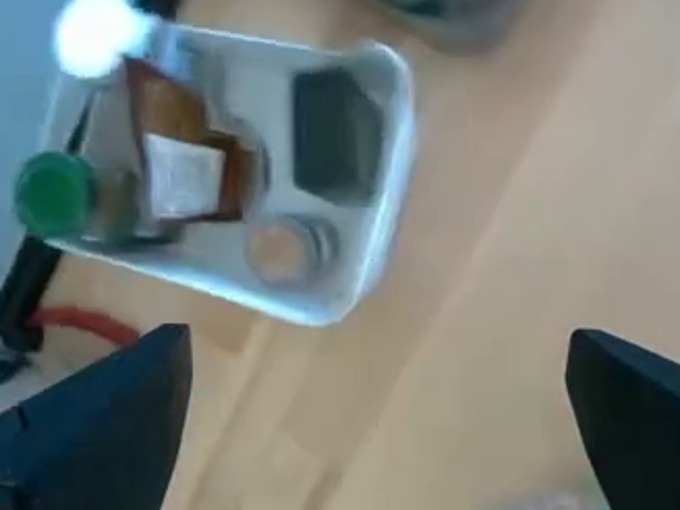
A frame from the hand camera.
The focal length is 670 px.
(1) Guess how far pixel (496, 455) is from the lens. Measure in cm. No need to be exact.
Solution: about 38 centimeters
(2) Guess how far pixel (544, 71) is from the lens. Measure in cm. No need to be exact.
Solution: about 37 centimeters
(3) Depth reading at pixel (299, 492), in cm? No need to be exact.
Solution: about 41 centimeters
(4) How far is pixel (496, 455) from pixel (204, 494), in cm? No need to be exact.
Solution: about 18 centimeters
